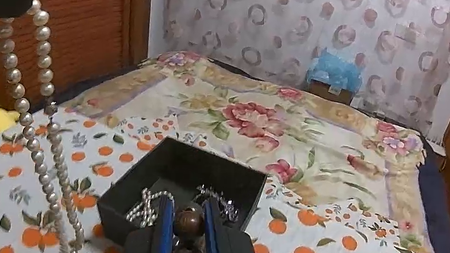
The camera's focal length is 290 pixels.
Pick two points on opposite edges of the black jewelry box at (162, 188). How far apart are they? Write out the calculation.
Real size ≈ 17.2 cm
Opposite edges: (100, 196), (266, 176)
Size in pixels = sqrt((266 - 100)^2 + (196 - 176)^2) = 167 px
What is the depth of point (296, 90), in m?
1.337
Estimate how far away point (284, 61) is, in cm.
196.9
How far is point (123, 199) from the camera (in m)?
0.296
